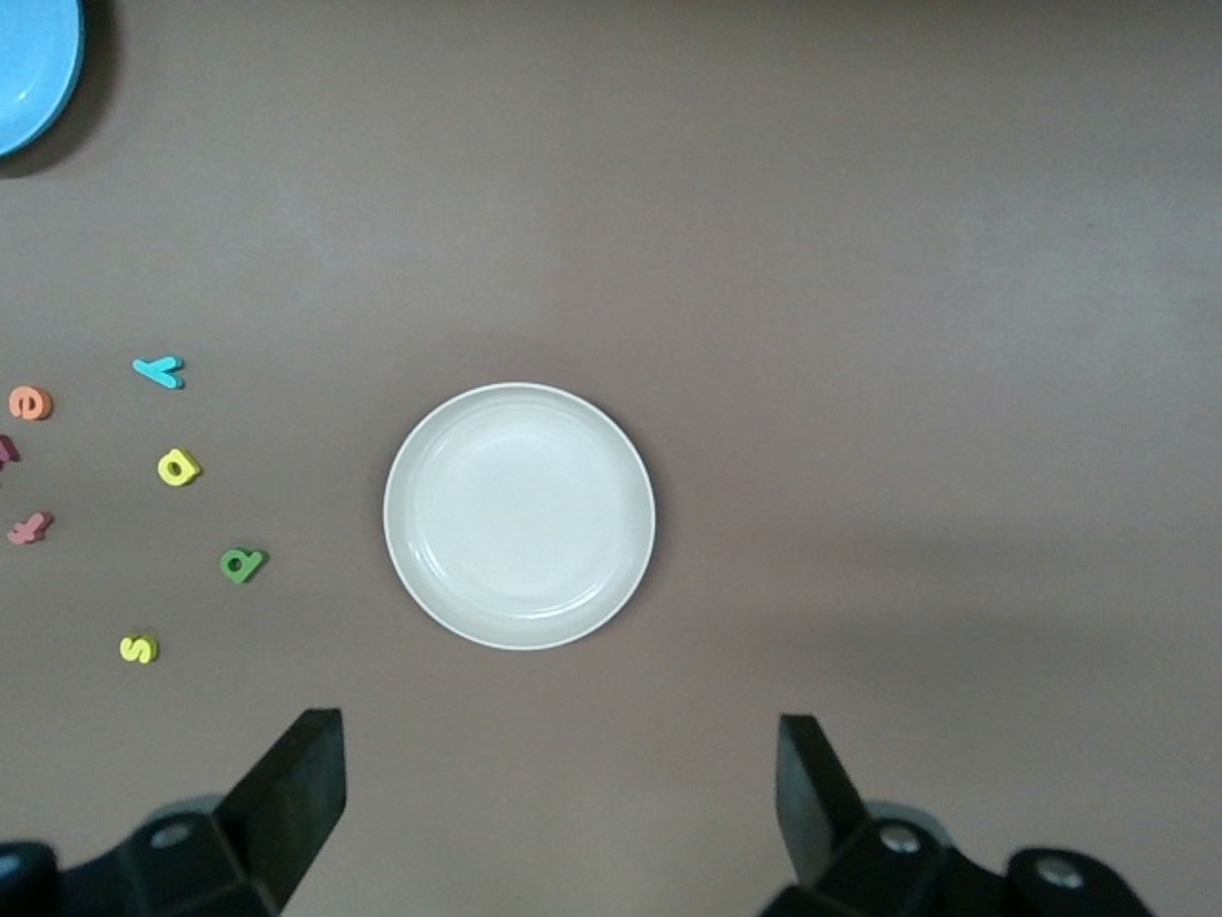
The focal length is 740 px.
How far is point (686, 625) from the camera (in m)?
0.57
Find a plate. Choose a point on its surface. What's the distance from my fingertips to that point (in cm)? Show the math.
Where the fingertips would meet: at (567, 730), depth ~ 16.4 cm
Plate: at (520, 495), depth ~ 55.7 cm
Forward = object depth - fingertip depth = 55.7 - 16.4 = 39.3 cm
Right of the fingertips ~ -6.1 cm
Down from the fingertips ~ -3.4 cm
Distance = sqrt(forward**2 + right**2 + down**2) = sqrt(39.3**2 + (-6.1)**2 + (-3.4)**2) = 39.9 cm
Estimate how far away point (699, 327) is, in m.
0.54
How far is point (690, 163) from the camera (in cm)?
52.4
